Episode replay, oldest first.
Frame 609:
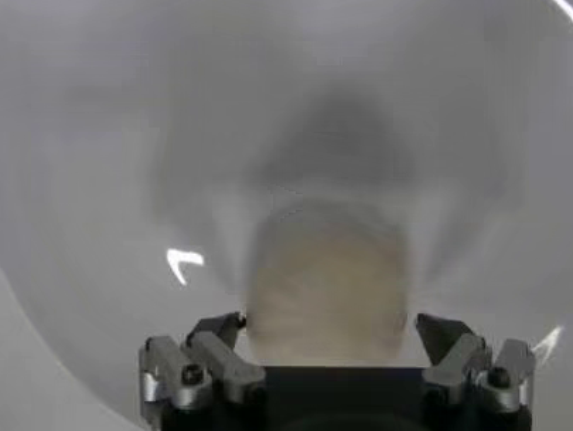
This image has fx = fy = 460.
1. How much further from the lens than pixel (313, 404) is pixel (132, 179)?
3.7 inches
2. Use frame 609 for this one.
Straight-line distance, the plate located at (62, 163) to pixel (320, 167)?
5.1 inches
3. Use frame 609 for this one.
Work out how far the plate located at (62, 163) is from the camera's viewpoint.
9.1 inches
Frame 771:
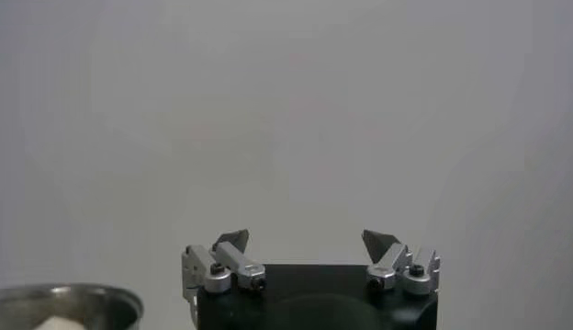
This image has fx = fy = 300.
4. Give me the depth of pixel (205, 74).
24.4 inches
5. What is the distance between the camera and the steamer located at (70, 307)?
16.6 inches
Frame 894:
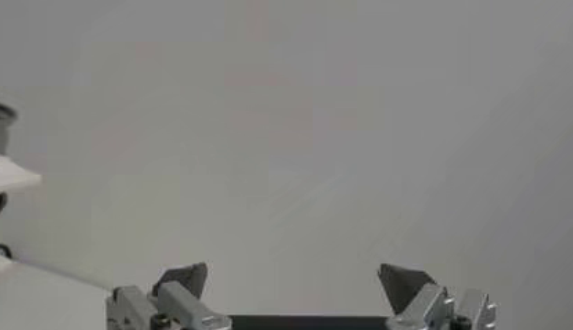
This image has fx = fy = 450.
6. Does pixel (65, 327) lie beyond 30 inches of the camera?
No
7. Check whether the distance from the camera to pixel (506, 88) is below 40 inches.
Yes
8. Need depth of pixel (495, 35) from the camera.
19.0 inches
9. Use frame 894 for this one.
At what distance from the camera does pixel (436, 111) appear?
19.7 inches
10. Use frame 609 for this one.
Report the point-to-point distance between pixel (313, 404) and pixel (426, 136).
6.1 inches
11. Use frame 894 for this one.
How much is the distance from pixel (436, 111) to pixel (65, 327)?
18.2 inches
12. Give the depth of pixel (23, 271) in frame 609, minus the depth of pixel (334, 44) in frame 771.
-12.5 inches
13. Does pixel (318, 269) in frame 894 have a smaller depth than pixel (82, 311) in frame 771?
No
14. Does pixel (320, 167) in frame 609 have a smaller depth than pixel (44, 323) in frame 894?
Yes
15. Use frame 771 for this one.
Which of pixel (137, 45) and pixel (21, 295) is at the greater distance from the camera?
Pixel (137, 45)
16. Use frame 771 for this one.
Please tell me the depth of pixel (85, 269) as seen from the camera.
24.9 inches
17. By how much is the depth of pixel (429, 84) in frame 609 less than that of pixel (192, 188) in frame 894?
12.4 inches
